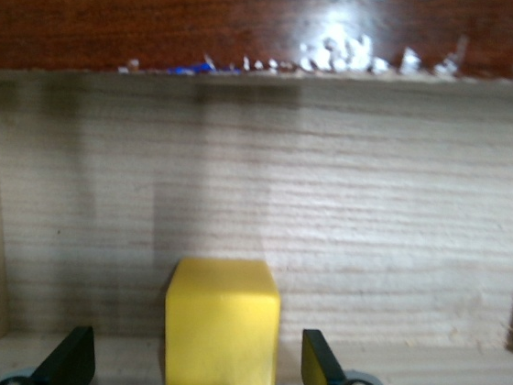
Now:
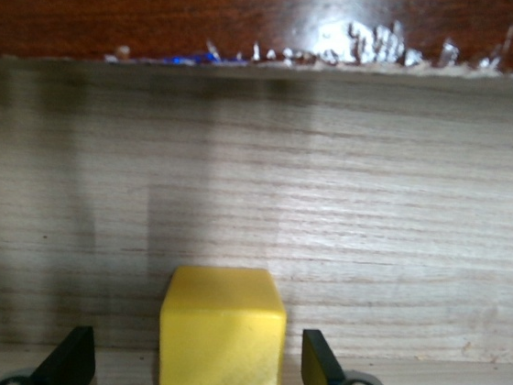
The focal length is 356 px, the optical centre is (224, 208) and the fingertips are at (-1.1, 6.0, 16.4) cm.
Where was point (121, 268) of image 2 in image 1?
[129, 260]
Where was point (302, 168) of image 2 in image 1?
[296, 166]
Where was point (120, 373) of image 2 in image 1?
[129, 357]
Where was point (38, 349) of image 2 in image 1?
[51, 337]
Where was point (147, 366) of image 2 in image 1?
[154, 351]
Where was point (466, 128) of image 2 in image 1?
[447, 127]
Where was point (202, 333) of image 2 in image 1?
[204, 319]
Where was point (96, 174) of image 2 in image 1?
[106, 173]
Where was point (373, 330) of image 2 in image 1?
[364, 317]
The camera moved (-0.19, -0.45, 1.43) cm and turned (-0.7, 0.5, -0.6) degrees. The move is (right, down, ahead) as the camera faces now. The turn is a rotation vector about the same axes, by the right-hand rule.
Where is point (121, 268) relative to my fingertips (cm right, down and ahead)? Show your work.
Same point in image 1: (129, 260)
Lens distortion: small
With the camera's turn undone = (129, 260) rotated by (0.7, -0.5, 0.6) degrees = (125, 255)
Shift in y = 255 − 268 = -13 px
Pixels from centre = 255 − 208 = 47 px
Depth = (focal length × move down − pixels from centre × move ahead) / shift = (356 × (-0.45) − 47 × 1.43) / (-13) = (-160.2 − 67.21) / (-13) = -227.41 / (-13) = 17.5 cm
Right of the camera = (x − centre x) × depth / focal length = (121 − 224) × 17.5 / 356 = -5.1 cm
Down from the camera = (y − centre y) × depth / focal length = (268 − 208) × 17.5 / 356 = 2.9 cm
From the fingertips = (right, down, depth) − fingertips = (-5.1, 2.9, 17.5) − (-1.1, 6.0, 16.4) = (-4.0, -3.1, 1.1) cm
If I closed now, would that point be between the fingertips? no
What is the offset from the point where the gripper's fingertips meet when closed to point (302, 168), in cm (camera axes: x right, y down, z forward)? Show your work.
Same point in image 1: (296, 166)
Lens distortion: small
With the camera's turn undone = (296, 166) rotated by (0.7, -0.5, 0.6) degrees = (293, 162)
Shift in x = 293 − 302 = -9 px, too small to triangulate
Depth by eye ≈ 17.2 cm
Right of the camera = (x − centre x) × depth / focal length = (302 − 224) × 17.2 / 356 = 3.8 cm
Down from the camera = (y − centre y) × depth / focal length = (168 − 208) × 17.2 / 356 = -1.9 cm
From the fingertips = (right, down, depth) − fingertips = (3.8, -1.9, 17.2) − (-1.1, 6.0, 16.4) = (4.9, -7.9, 0.8) cm
If I closed now, would that point be between the fingertips? no
